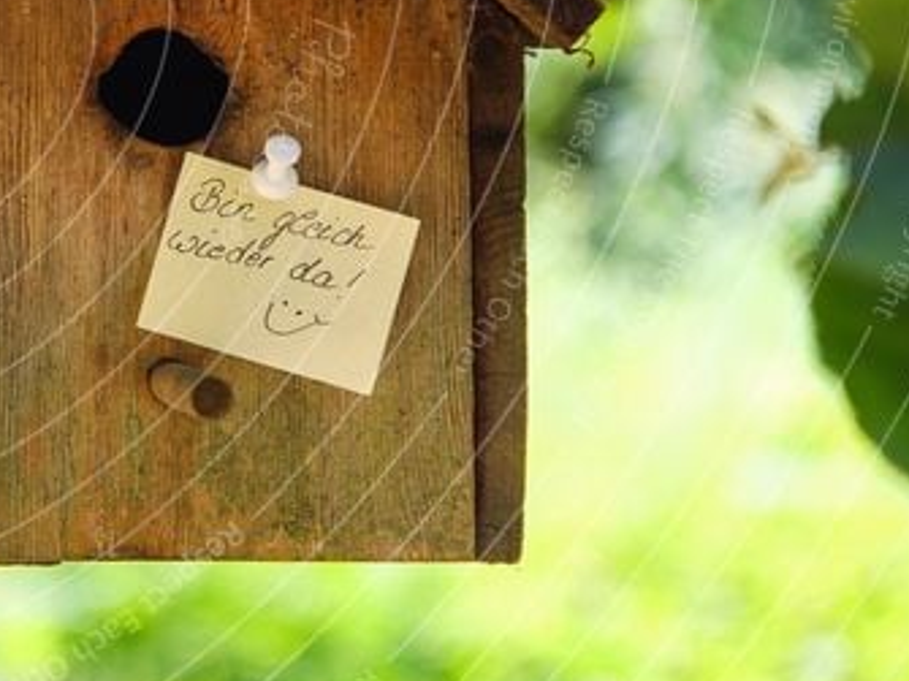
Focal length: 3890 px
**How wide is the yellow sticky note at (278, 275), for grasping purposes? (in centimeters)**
Around 5.9cm, I'd say.

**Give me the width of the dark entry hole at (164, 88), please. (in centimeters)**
About 2.9cm.

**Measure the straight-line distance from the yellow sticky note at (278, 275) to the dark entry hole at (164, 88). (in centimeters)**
Around 5.3cm, point to point.

